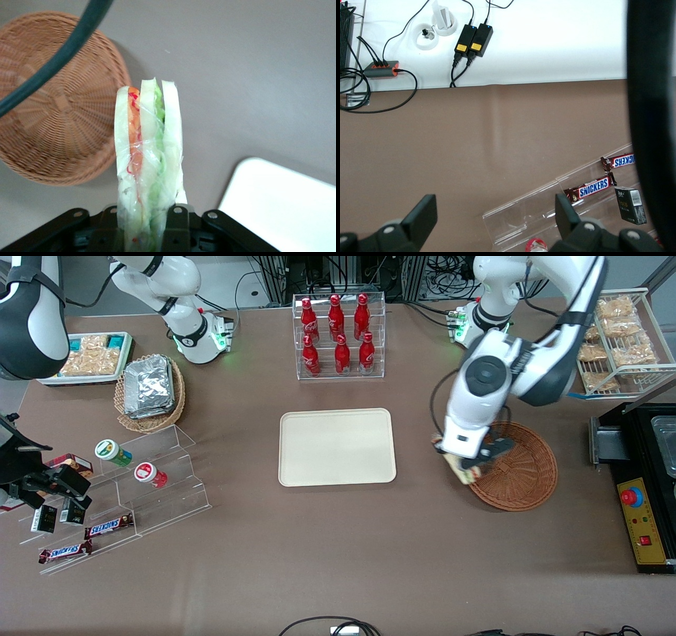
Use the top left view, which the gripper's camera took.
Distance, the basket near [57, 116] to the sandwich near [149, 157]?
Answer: 0.329 meters
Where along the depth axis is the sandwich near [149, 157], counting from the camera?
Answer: 0.125 meters
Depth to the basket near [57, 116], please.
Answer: 0.384 meters
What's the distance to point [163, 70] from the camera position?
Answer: 0.363 meters
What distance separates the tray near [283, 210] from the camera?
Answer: 0.364 meters
